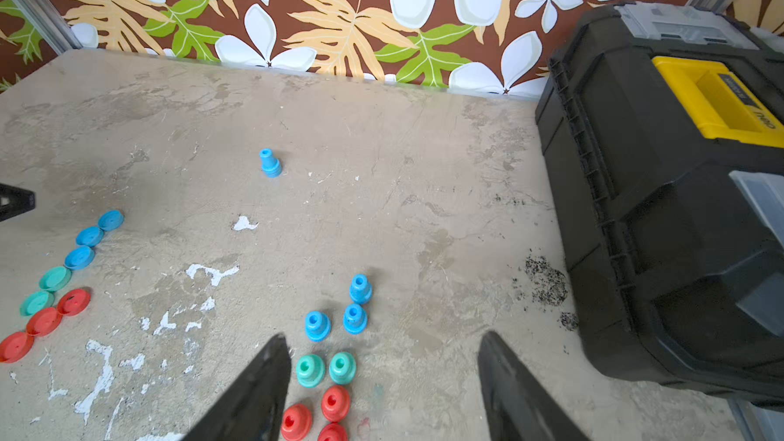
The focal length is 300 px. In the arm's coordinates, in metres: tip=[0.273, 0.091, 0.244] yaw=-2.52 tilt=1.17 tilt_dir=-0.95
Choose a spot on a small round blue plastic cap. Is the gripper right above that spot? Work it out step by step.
Small round blue plastic cap: pixel (272, 168)
Spot straight below the gripper: (382, 415)
Error right in the picture ≈ -0.164 m
Error up in the picture ≈ 0.267 m
Picture right, in the arm's axes = (cos(yaw), sin(yaw)) = (cos(-2.52), sin(-2.52)) = (-0.813, -0.582)
Picture up, in the arm's axes = (-sin(yaw), cos(yaw)) = (0.582, -0.813)
Move = error right × picture right + error up × picture up = -0.164 × (-0.813, -0.582) + 0.267 × (0.582, -0.813) = (0.289, -0.122) m
Target = tip + move = (0.273, 0.091) + (0.289, -0.122) = (0.562, -0.031) m
Distance to move = √(0.289² + (-0.122)²) = 0.314 m
Lined up (within 0.02 m)? 0.314 ≥ 0.02, so no
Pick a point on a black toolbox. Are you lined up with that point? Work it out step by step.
Black toolbox: pixel (688, 284)
Spot straight below the gripper: (382, 415)
Error right in the picture ≈ 0.204 m
Error up in the picture ≈ 0.058 m
Picture right, in the arm's axes = (cos(yaw), sin(yaw)) = (cos(-2.52), sin(-2.52)) = (-0.813, -0.582)
Picture up, in the arm's axes = (-sin(yaw), cos(yaw)) = (0.582, -0.813)
Move = error right × picture right + error up × picture up = 0.204 × (-0.813, -0.582) + 0.058 × (0.582, -0.813) = (-0.132, -0.166) m
Target = tip + move = (0.273, 0.091) + (-0.132, -0.166) = (0.141, -0.075) m
Distance to move = √((-0.132)² + (-0.166)²) = 0.212 m
Lined up (within 0.02 m)? 0.212 ≥ 0.02, so no
